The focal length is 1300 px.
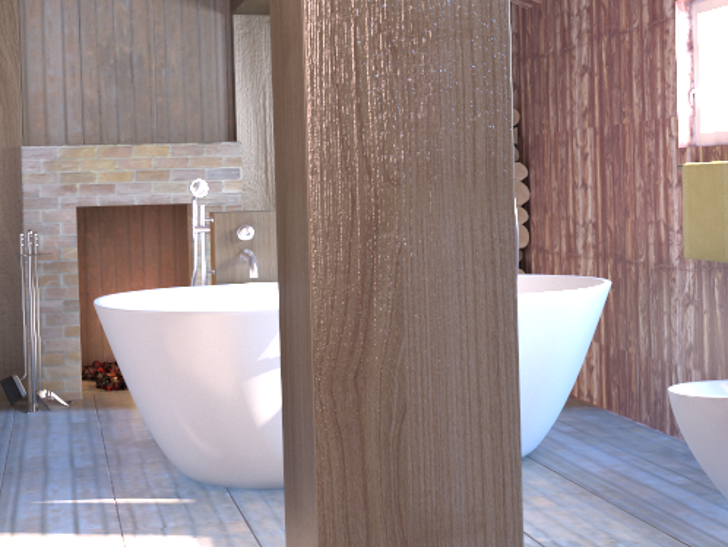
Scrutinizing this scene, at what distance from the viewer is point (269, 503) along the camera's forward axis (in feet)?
14.3

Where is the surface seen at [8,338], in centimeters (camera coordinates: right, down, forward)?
(-183, 33, 666)

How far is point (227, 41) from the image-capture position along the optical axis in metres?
6.92

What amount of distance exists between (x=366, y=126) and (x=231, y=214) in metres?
3.99

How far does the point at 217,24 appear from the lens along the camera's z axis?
22.6ft

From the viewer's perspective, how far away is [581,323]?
4751 millimetres

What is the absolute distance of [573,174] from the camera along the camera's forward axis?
6253 mm

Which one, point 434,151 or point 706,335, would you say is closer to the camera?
point 434,151

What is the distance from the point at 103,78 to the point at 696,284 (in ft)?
11.0

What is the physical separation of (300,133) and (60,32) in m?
5.48

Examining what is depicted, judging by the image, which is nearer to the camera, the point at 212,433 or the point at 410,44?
the point at 410,44

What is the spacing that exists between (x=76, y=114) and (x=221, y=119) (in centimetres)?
76

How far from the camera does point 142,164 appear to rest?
262 inches

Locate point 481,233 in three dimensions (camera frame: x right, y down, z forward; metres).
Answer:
(0.14, -0.05, 1.57)

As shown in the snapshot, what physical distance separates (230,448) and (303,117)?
9.97 feet

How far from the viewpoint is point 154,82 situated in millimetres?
6843

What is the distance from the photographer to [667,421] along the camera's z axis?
539 centimetres

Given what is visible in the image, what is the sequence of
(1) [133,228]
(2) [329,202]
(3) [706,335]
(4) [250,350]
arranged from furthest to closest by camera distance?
(1) [133,228], (3) [706,335], (4) [250,350], (2) [329,202]

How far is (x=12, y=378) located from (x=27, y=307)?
39cm

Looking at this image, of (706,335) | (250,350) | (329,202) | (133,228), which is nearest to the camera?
(329,202)

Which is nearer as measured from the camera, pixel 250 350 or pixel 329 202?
pixel 329 202

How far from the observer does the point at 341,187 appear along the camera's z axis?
1531mm

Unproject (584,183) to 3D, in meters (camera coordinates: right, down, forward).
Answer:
(1.04, -0.43, 6.13)
